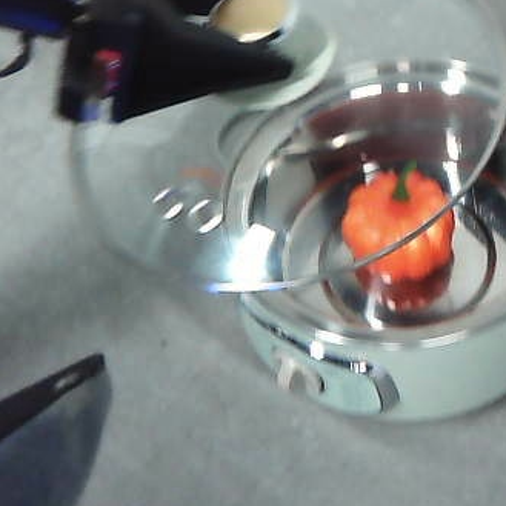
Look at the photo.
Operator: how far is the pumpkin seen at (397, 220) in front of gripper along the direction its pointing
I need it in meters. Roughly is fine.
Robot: 0.33
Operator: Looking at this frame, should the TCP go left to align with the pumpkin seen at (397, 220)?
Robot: No
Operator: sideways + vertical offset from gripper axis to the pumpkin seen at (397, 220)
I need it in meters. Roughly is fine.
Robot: right by 0.03, then down by 0.09
